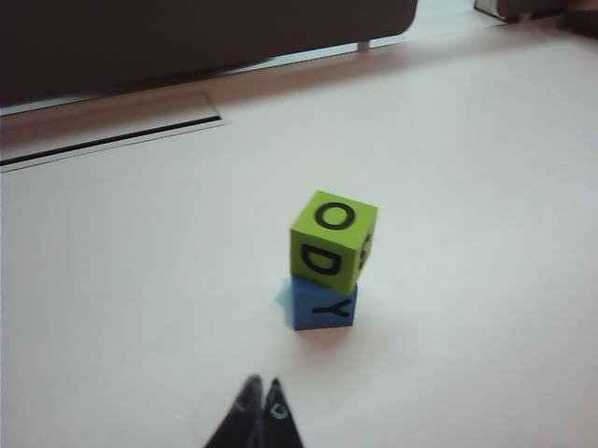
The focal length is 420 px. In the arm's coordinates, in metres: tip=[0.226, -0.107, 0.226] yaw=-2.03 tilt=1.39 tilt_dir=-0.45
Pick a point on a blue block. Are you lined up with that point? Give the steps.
Blue block: at (320, 307)
Where the gripper would land if it went straight down: below the picture
Offset right in the picture ≈ 0.013 m
Offset up in the picture ≈ 0.168 m
Picture right, in the arm's axes = (cos(yaw), sin(yaw)) = (cos(-2.03), sin(-2.03)) = (-0.443, -0.896)
Picture up, in the arm's axes = (-sin(yaw), cos(yaw)) = (0.896, -0.443)
Move = offset right × picture right + offset up × picture up = 0.013 × (-0.443, -0.896) + 0.168 × (0.896, -0.443) = (0.145, -0.086) m
Target = tip + move = (0.226, -0.107) + (0.145, -0.086) = (0.371, -0.193) m
Length of the move = √(0.145² + (-0.086)²) = 0.169 m
Lined up (within 0.02 m)? 0.169 ≥ 0.02, so no
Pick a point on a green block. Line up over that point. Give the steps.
Green block: at (333, 229)
Where the gripper would land if it went straight down: below the picture
Offset right in the picture ≈ 0.022 m
Offset up in the picture ≈ 0.179 m
Picture right, in the arm's axes = (cos(yaw), sin(yaw)) = (cos(-2.03), sin(-2.03)) = (-0.443, -0.896)
Picture up, in the arm's axes = (-sin(yaw), cos(yaw)) = (0.896, -0.443)
Move = offset right × picture right + offset up × picture up = 0.022 × (-0.443, -0.896) + 0.179 × (0.896, -0.443) = (0.151, -0.099) m
Target = tip + move = (0.226, -0.107) + (0.151, -0.099) = (0.377, -0.206) m
Length of the move = √(0.151² + (-0.099)²) = 0.181 m
Lined up to begin with (within 0.02 m)? 0.181 ≥ 0.02, so no
